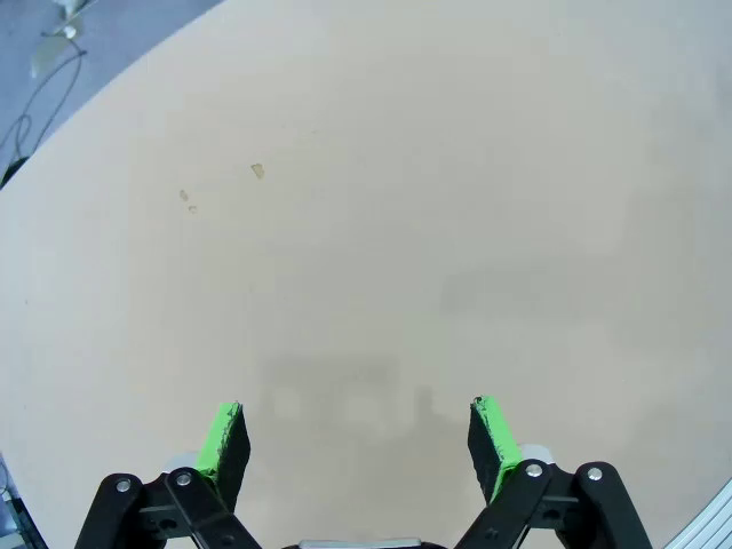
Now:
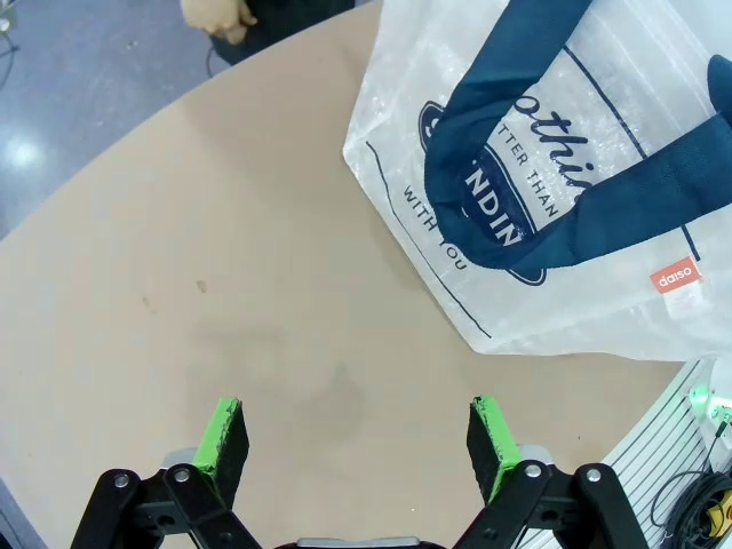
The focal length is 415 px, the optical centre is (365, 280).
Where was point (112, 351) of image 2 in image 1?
[136, 260]
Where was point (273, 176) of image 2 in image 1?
[360, 43]
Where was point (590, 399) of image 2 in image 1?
out of view
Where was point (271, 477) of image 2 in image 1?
[345, 446]
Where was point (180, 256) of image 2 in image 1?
[236, 135]
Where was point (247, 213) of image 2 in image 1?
[327, 81]
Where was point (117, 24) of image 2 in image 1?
[187, 17]
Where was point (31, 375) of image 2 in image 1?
[37, 300]
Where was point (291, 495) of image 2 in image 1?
[373, 477]
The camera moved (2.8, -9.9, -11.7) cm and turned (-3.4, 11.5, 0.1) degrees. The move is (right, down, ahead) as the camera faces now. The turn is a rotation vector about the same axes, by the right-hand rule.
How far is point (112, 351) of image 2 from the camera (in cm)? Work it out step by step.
Match in image 1: (136, 260)
Lens distortion: too large to triangulate
Depth ≈ 34.9 cm
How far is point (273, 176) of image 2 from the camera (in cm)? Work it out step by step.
Match in image 1: (360, 43)
Lens distortion: too large to triangulate
Depth ≈ 38.4 cm
